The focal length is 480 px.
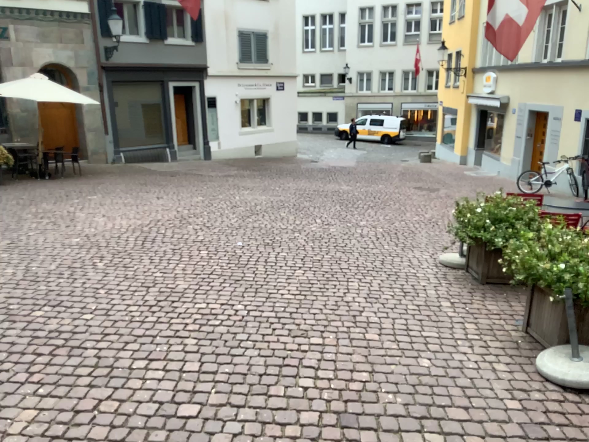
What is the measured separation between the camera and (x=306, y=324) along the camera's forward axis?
3.57m

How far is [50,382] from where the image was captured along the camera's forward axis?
2.66 metres

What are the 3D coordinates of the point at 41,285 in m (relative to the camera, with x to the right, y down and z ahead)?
(-2.12, 0.55, 4.10)

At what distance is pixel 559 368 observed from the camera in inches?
112

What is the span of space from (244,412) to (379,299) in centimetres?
200

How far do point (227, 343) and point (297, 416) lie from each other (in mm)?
919

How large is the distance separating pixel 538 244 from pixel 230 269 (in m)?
2.79

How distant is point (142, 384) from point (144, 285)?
1653 millimetres

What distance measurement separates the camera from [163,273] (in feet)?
15.0

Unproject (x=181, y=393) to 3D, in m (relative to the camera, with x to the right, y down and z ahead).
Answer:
(-0.58, 0.93, 2.60)

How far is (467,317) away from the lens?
381 centimetres

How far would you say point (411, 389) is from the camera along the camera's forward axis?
2.74 m

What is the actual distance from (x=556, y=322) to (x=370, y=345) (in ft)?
4.14

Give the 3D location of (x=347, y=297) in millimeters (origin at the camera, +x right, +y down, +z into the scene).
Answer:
(504, 659, 4184)

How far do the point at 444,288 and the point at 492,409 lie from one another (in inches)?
79.8

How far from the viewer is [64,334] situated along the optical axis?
3.24 meters

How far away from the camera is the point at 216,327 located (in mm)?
3461

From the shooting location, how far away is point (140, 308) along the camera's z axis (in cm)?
372
